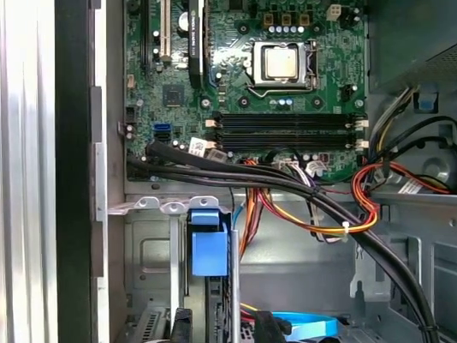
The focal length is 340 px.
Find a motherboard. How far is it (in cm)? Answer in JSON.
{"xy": [245, 69], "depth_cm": 34.5}
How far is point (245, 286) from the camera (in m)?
0.362
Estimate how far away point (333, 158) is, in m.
0.347
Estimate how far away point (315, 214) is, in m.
0.296
